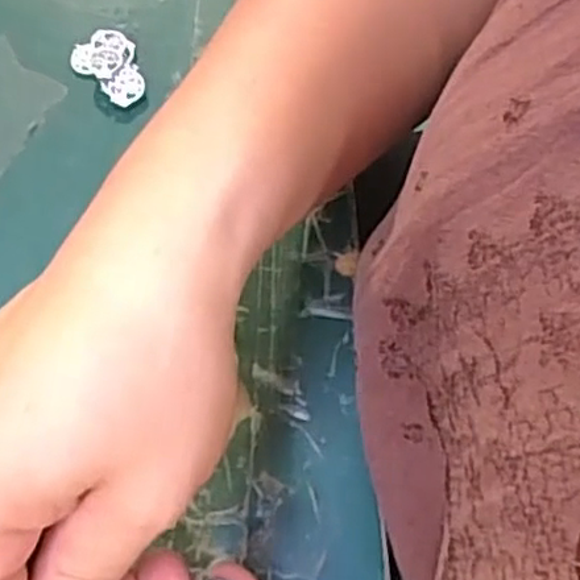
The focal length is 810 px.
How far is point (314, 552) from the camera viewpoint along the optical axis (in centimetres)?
26.6

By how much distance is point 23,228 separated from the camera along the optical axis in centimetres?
30.7

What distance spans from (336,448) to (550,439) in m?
0.11

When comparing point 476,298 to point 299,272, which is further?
point 299,272

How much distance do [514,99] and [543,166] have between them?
1.9 centimetres

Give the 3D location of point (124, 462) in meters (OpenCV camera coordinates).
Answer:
(-0.035, 0.036, 0.178)

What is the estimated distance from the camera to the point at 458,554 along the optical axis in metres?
0.21

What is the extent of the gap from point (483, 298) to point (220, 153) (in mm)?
70

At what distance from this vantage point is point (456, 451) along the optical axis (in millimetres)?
208

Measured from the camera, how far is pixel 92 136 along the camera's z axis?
0.32m

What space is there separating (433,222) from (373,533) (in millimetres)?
116

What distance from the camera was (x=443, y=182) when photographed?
0.20m

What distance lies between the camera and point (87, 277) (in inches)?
7.18

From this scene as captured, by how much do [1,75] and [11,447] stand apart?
0.21m

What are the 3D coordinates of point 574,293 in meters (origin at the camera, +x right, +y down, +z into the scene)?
(0.058, 0.000, 0.168)

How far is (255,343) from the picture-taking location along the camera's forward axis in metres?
0.29

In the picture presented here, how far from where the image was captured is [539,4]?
0.615ft

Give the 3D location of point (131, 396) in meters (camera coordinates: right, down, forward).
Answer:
(-0.034, 0.022, 0.176)

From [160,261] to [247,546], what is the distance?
0.12 m
